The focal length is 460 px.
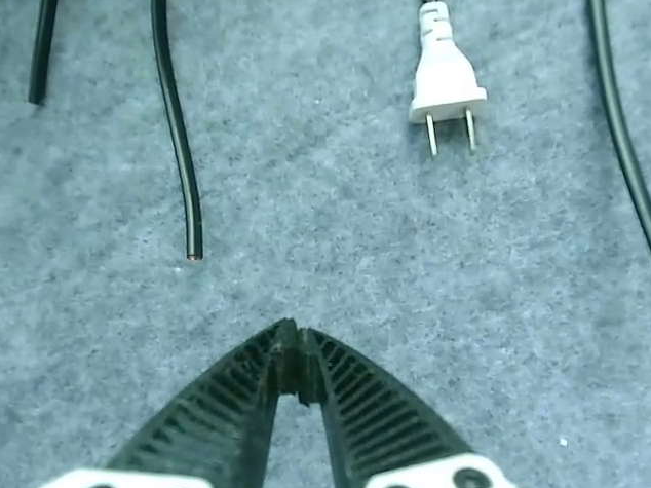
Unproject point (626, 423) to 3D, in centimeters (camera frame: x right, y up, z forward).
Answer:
(9.6, -5.7, 14.6)

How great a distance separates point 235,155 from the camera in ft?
0.55

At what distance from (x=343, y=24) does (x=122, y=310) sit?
13.0 cm

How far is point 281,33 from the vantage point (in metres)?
0.17

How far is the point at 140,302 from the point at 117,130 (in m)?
0.06

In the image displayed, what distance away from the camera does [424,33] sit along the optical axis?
158mm

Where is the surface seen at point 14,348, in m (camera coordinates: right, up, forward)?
(-0.114, -0.039, 0.173)

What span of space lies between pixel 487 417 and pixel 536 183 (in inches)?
3.13

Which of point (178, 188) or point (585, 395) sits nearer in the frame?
point (585, 395)

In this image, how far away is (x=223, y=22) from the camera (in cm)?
17.4

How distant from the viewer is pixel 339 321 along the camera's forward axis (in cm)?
15.9

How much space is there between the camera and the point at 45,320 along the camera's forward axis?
0.566ft

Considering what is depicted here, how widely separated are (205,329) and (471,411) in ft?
0.31

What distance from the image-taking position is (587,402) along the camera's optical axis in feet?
0.48

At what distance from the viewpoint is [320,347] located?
4.53 inches

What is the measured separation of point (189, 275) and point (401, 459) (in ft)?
0.36

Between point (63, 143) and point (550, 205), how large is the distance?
0.18 meters

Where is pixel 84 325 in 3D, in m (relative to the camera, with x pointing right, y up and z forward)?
(-0.087, -0.029, 0.170)

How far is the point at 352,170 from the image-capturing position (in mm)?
163
